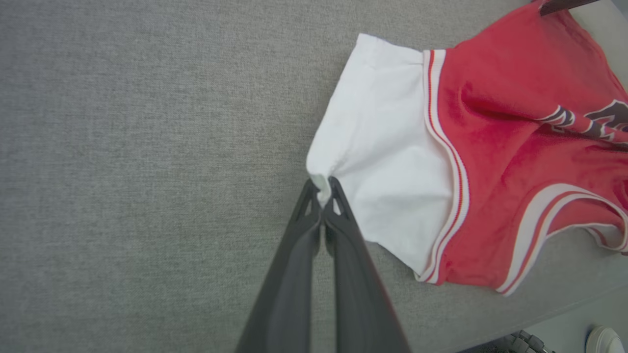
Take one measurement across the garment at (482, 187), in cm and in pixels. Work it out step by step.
True size ≈ 18.5 cm
Endpoints: (446, 50), (510, 293)
Size in pixels = √((510 − 446)² + (293 − 50)²) = 251 px
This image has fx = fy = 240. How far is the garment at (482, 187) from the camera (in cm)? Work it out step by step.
Depth = focal length × true size ÷ size in pixels = 240 × 18.5 ÷ 251 = 17.7 cm
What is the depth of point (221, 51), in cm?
14.8
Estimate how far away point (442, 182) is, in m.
0.162
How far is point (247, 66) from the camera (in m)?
0.150
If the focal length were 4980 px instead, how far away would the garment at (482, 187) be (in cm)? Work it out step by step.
Depth = focal length × true size ÷ size in pixels = 4980 × 18.5 ÷ 251 = 367.1 cm
